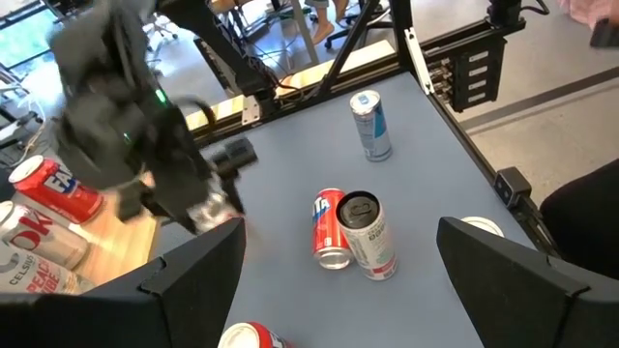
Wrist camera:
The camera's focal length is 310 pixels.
does point (121, 248) exceed 20 cm in distance from the camera
Answer:
yes
does point (378, 270) exceed 81 cm in distance from the camera
Answer:
no
does point (140, 239) exceed 30 cm in distance from the camera
Answer:
yes
does point (368, 179) exceed 100 cm in distance from the camera
Answer:
no
